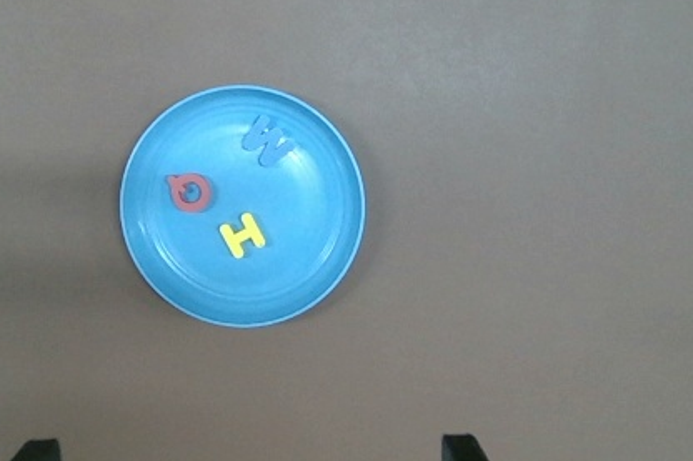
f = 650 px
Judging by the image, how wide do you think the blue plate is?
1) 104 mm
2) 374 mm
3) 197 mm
3
